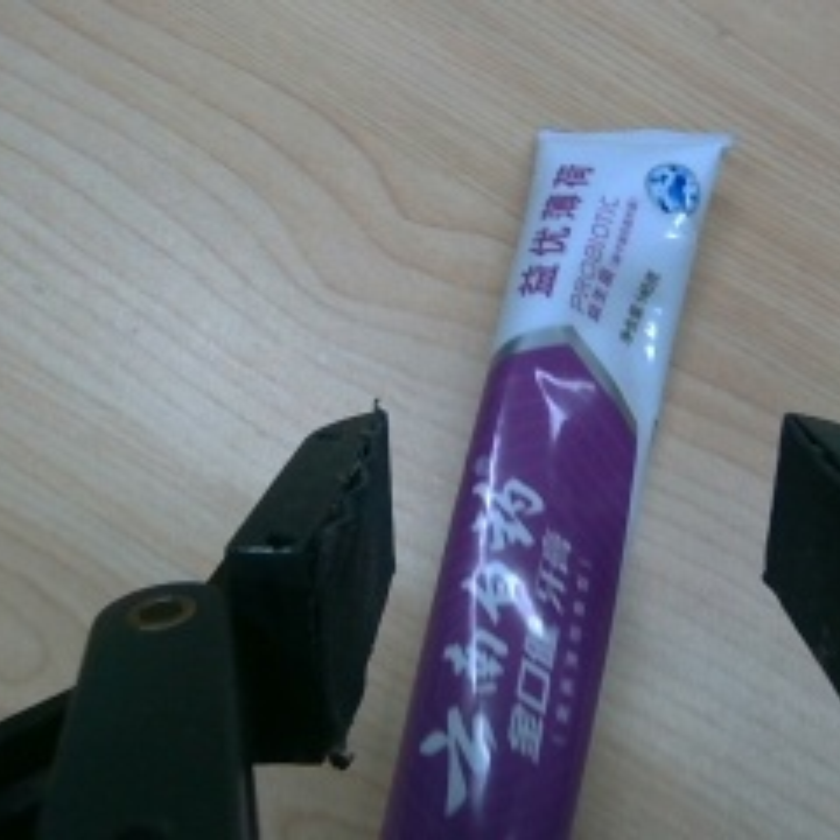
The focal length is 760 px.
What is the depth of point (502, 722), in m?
0.12
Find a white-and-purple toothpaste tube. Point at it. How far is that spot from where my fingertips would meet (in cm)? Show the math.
Where the fingertips would meet: at (576, 478), depth ≈ 11.2 cm
White-and-purple toothpaste tube: at (488, 771), depth ≈ 12.2 cm
Forward = object depth - fingertip depth = 12.2 - 11.2 = 1.0 cm
Right of the fingertips ≈ -1.3 cm
Down from the fingertips ≈ 4.8 cm
Straight-line distance = √(forward² + right² + down²) = √(1.0² + (-1.3)² + 4.8²) = 5.1 cm
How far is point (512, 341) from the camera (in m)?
0.15
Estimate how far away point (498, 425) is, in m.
0.14
